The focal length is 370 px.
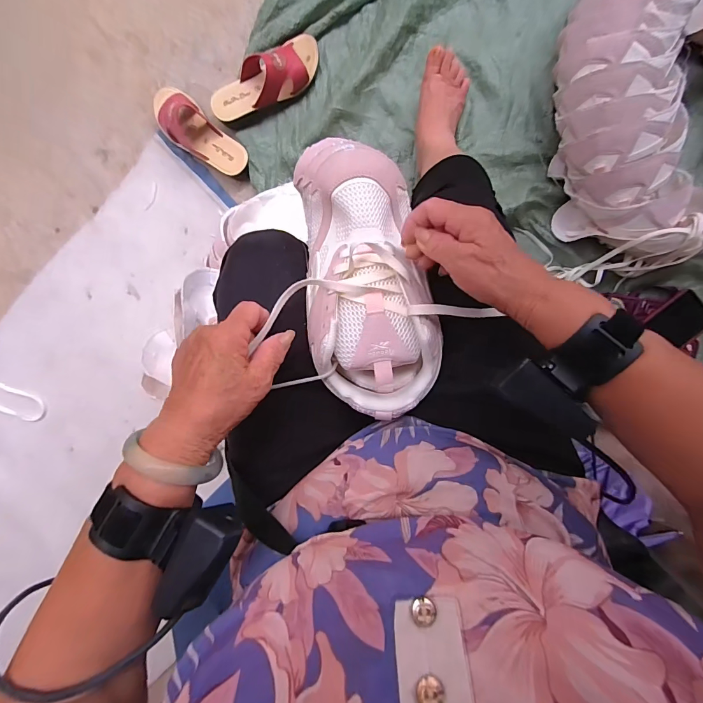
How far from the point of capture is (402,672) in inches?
6.95

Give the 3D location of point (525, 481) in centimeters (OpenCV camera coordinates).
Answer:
(14.4, 10.5, 30.2)

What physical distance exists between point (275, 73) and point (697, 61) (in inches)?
29.24

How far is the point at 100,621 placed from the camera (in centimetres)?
24.3

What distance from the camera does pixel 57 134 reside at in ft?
2.553

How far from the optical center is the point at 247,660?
188mm

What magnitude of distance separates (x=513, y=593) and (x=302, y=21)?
889 millimetres

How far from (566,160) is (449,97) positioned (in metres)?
0.229

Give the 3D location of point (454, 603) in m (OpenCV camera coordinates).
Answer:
(0.053, 0.128, 0.191)

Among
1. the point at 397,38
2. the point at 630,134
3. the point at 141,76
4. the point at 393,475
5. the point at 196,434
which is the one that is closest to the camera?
the point at 196,434

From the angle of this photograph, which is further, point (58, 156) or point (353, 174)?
point (58, 156)

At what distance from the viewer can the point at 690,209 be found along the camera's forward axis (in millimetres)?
564

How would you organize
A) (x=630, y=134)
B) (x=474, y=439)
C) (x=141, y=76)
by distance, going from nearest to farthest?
(x=474, y=439) → (x=630, y=134) → (x=141, y=76)

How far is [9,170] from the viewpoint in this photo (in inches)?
32.89

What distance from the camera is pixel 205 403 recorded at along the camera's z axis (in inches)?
10.01

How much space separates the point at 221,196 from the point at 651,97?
2.390 feet

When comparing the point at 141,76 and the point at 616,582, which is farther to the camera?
the point at 141,76

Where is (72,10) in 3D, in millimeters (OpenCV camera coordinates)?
(-568, -699, 736)

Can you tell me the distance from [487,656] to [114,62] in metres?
1.074

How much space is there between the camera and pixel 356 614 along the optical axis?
194 millimetres

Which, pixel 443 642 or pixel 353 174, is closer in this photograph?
pixel 443 642

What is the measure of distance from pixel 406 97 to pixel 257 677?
32.11 inches

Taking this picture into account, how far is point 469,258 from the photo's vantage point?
25.4cm
